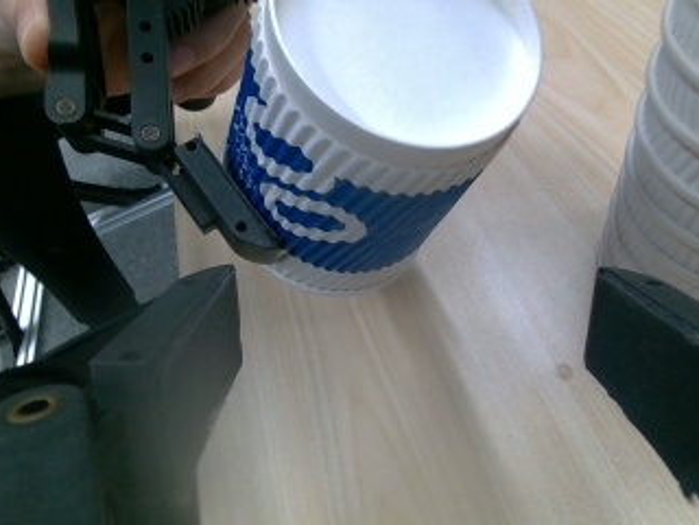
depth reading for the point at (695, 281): 135 mm
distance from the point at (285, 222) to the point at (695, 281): 120 mm
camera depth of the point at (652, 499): 147 mm
